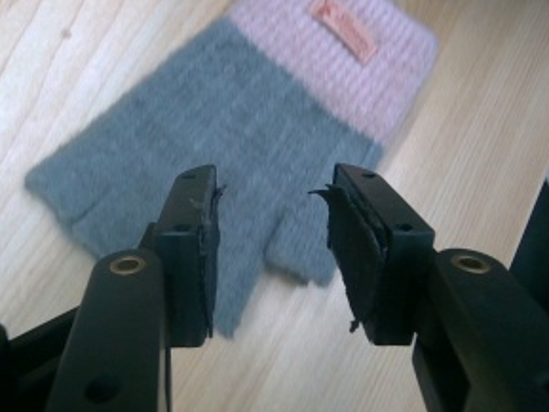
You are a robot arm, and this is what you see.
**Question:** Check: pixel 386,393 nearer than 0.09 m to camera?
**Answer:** No.

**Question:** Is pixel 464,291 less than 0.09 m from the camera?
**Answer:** Yes.

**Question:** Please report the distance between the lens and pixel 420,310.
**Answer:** 0.081 m.

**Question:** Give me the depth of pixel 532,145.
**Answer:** 0.229 m.

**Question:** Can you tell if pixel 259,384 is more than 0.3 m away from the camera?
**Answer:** No.

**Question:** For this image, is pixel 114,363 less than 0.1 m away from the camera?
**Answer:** Yes.

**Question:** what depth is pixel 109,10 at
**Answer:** 0.181 m.

